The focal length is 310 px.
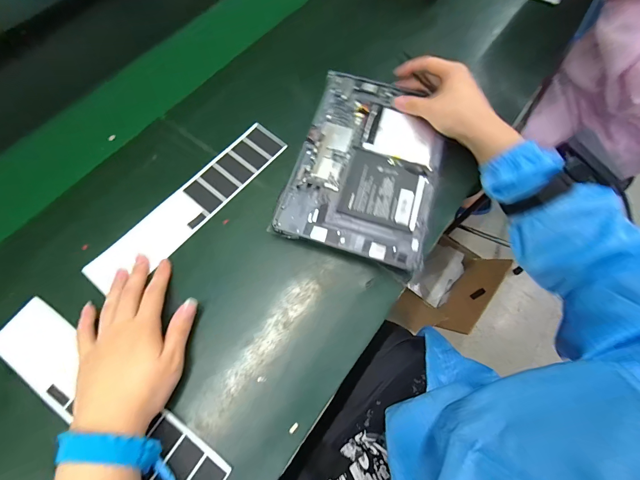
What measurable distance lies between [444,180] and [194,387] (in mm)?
364

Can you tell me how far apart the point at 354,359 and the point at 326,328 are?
4.3cm

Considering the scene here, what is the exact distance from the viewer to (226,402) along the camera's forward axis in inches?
11.88

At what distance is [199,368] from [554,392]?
11.95 inches

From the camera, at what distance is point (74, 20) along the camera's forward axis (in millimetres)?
535

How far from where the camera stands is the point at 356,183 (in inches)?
14.59

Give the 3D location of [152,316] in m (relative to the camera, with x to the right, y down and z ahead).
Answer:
(-0.163, 0.075, 0.300)

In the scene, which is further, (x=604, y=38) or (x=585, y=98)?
(x=585, y=98)

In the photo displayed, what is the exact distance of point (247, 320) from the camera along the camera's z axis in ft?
1.104

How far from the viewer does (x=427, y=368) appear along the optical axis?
1.469ft

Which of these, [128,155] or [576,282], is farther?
[128,155]

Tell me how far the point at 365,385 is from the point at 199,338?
25.9cm

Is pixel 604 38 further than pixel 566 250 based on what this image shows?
Yes

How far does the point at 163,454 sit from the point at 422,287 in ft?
2.977

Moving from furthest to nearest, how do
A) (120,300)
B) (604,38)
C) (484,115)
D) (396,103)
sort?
(604,38)
(396,103)
(484,115)
(120,300)

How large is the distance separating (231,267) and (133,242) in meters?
0.116

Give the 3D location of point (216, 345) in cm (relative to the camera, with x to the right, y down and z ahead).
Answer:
(-10.8, 11.0, 32.1)

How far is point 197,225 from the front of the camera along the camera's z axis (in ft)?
1.185

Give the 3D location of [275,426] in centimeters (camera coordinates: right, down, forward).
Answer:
(-4.3, 17.8, 29.4)

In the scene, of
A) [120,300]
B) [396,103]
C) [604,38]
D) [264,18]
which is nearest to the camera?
[120,300]

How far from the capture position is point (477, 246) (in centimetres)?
104.0

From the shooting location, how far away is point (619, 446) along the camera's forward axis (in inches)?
6.95

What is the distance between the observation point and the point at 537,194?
1.125 feet
